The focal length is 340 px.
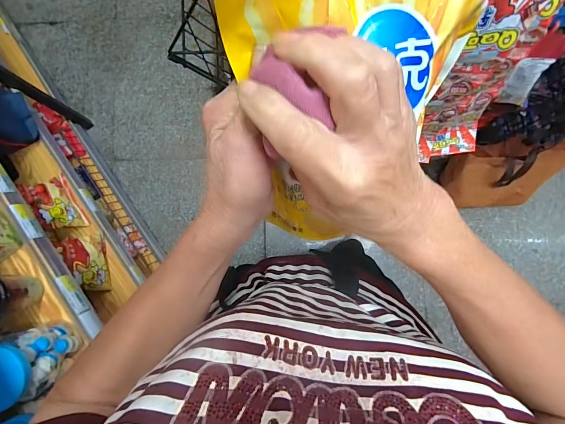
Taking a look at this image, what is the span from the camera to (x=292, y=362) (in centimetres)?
23.3

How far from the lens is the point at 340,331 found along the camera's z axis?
25.8cm

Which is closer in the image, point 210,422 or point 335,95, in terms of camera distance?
point 335,95

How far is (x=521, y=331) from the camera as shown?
24.2cm

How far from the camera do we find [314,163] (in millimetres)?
172

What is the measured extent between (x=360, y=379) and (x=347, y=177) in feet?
0.48

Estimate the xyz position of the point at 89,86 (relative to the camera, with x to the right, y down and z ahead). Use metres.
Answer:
(-0.801, -0.519, 1.387)

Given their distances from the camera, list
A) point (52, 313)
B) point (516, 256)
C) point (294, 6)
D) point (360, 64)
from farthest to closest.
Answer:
1. point (516, 256)
2. point (52, 313)
3. point (294, 6)
4. point (360, 64)

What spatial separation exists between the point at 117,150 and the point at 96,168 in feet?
0.50

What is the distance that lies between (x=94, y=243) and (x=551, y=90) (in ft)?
4.29

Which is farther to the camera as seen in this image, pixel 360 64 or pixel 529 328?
pixel 529 328

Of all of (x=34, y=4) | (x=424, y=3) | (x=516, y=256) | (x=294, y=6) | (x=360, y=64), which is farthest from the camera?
(x=34, y=4)

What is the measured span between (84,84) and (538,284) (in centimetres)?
196.7

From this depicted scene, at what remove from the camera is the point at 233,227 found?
23.2cm

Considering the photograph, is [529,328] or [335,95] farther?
[529,328]

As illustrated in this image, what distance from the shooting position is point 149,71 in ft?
4.48

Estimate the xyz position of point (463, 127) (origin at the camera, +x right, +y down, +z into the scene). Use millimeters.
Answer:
(293, -136, 554)

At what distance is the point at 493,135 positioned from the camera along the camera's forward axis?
1121 millimetres

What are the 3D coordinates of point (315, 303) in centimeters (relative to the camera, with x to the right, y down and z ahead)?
(3.0, 8.5, 31.1)

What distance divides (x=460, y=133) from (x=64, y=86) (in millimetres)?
1513

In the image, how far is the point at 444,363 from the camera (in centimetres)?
24.4

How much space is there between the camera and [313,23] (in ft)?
0.62

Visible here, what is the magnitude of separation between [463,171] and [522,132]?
0.29m
